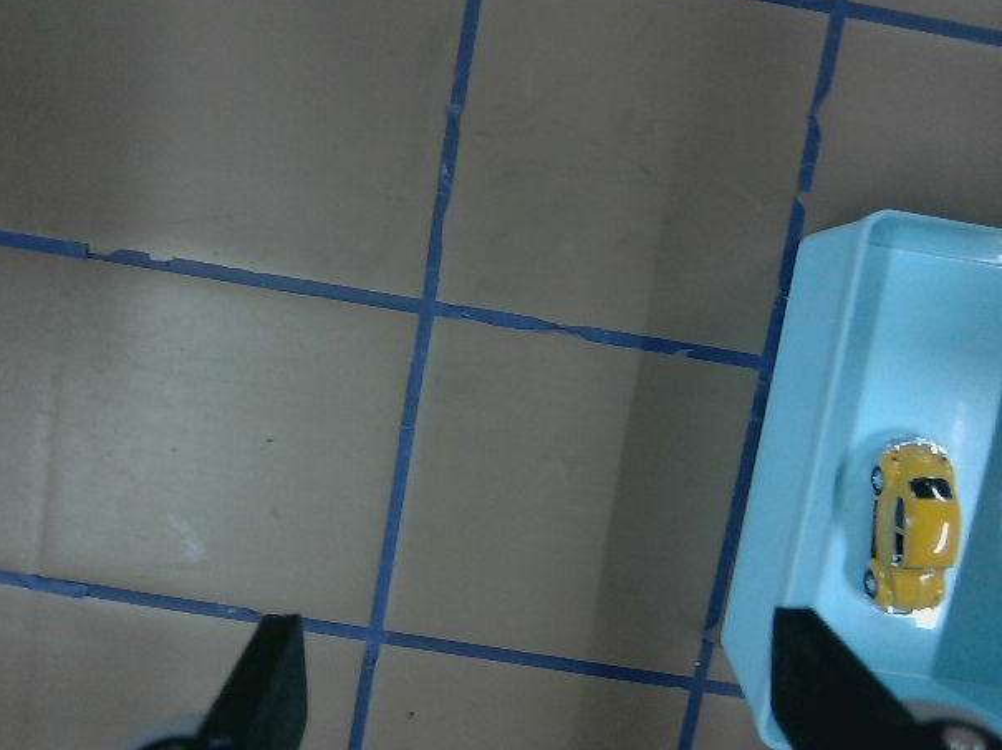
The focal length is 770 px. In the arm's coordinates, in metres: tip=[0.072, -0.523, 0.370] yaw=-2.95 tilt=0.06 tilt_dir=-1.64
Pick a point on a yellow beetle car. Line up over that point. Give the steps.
Yellow beetle car: pixel (915, 489)
Where the gripper would land: (487, 405)
Error right in the image ≈ 0.279 m
Error up in the image ≈ -0.057 m
Image right, in the arm's axes = (cos(yaw), sin(yaw)) = (cos(-2.95), sin(-2.95)) = (-0.982, -0.190)
Image up, in the arm's axes = (-sin(yaw), cos(yaw)) = (0.190, -0.982)
Move = error right × image right + error up × image up = 0.279 × (-0.982, -0.190) + (-0.057) × (0.190, -0.982) = (-0.285, 0.003) m
Target = tip + move = (0.072, -0.523) + (-0.285, 0.003) = (-0.213, -0.520) m
Distance to move = √((-0.285)² + 0.003²) = 0.285 m
Already lined up (within 0.02 m)? 0.285 ≥ 0.02, so no
